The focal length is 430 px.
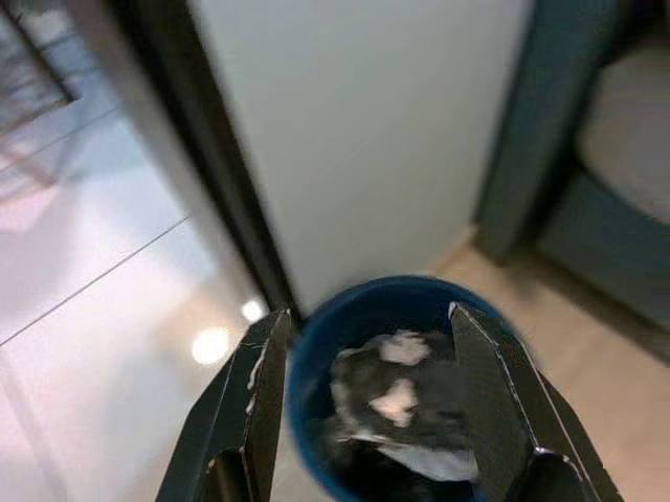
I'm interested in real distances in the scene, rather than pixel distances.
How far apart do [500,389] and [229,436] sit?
0.049 meters

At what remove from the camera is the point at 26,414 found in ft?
2.556

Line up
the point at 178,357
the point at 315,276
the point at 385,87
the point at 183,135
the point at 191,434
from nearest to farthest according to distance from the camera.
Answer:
1. the point at 191,434
2. the point at 183,135
3. the point at 385,87
4. the point at 315,276
5. the point at 178,357

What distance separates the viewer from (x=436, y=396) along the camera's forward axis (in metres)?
0.518

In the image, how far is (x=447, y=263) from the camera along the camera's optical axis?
35.11 inches

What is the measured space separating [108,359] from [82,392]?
70mm

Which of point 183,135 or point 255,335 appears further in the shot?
point 183,135

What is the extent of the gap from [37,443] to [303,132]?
0.763 meters

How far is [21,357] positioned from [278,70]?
86.0 cm

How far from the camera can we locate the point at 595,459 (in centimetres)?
6.6

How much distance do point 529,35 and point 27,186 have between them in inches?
46.66

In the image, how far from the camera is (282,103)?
33.0 cm

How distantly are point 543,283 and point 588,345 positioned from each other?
137 millimetres

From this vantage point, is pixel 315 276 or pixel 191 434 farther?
pixel 315 276

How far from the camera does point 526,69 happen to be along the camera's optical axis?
0.556 m

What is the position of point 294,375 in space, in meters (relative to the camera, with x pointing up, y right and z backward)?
(-0.154, -0.054, -0.526)

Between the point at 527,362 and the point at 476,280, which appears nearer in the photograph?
the point at 527,362

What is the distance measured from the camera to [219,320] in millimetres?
851

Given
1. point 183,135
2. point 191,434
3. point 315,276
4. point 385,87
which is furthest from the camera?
point 315,276

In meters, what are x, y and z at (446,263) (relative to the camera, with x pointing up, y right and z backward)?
(-0.026, 0.224, -0.892)

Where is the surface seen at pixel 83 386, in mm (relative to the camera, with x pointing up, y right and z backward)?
(-255, -478, -801)

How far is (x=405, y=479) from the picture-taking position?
51.8 cm

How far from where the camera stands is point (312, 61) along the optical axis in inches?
12.71
